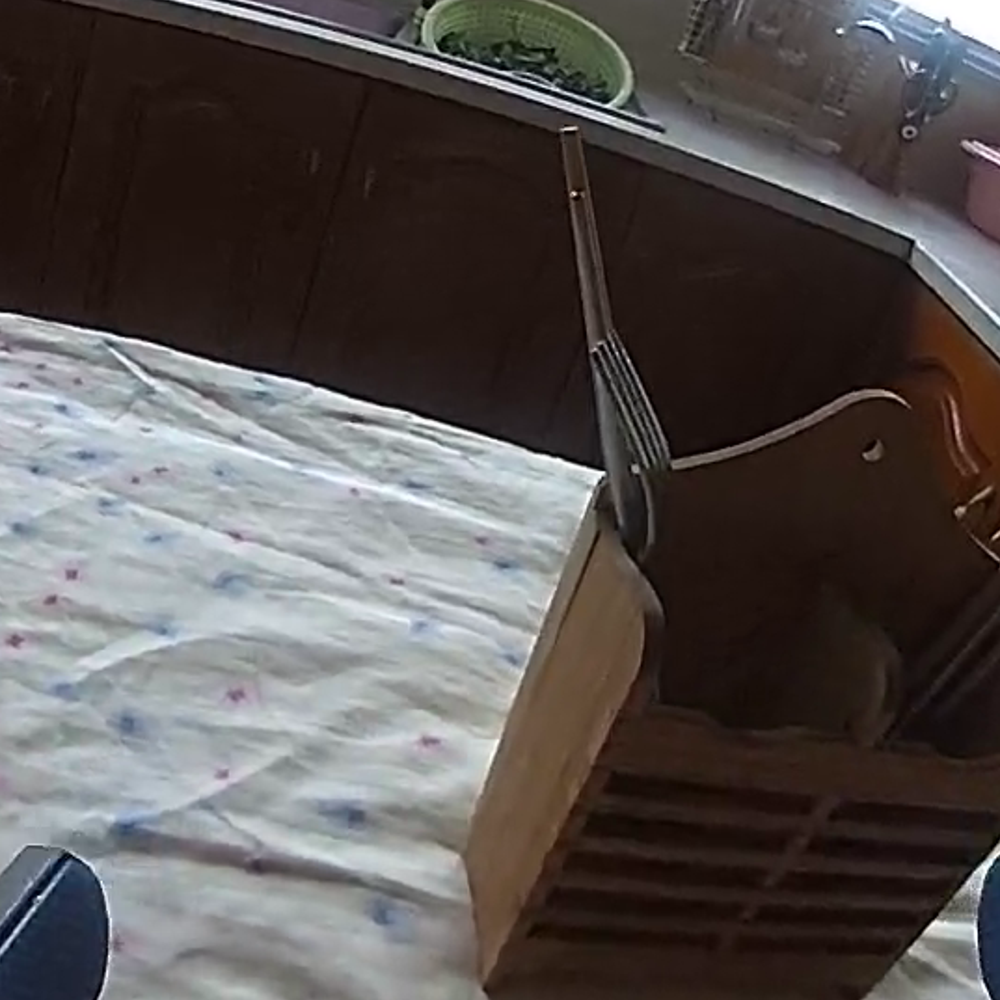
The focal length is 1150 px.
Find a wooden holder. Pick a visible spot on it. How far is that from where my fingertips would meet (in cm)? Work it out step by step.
Where the fingertips would meet: at (528, 831), depth ≈ 13.1 cm
Wooden holder: at (695, 809), depth ≈ 29.4 cm
Forward = object depth - fingertip depth = 29.4 - 13.1 = 16.3 cm
Right of the fingertips ≈ 4.3 cm
Down from the fingertips ≈ 3.8 cm
Distance = √(forward² + right² + down²) = √(16.3² + 4.3² + 3.8²) = 17.3 cm
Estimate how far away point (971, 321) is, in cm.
122.4
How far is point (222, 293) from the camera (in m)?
1.418
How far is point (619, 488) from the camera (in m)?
0.304
